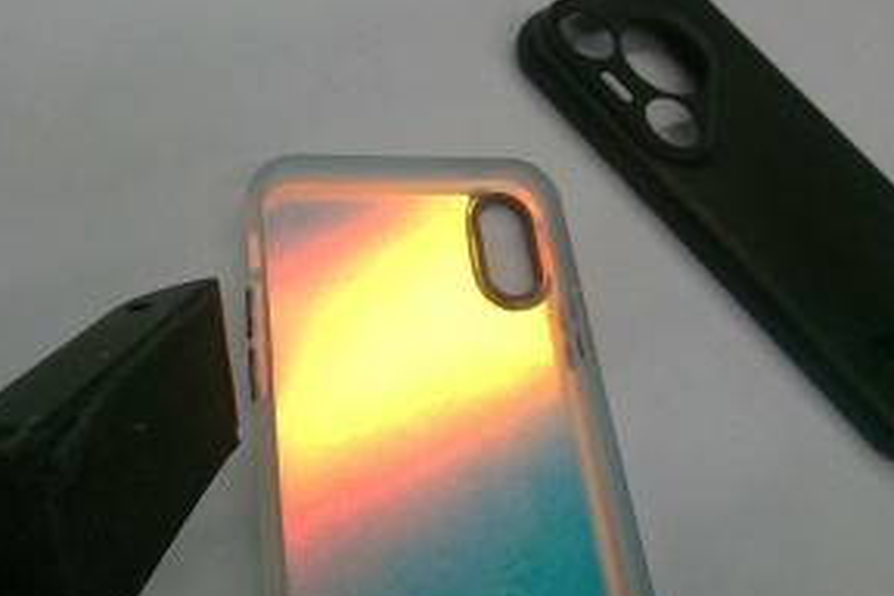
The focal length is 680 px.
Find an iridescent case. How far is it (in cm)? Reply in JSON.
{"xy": [454, 541], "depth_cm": 13.7}
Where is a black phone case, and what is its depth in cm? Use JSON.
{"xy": [780, 206], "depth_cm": 19.3}
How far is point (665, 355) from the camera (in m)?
0.17
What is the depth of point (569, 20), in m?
0.20
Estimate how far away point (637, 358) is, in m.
0.17
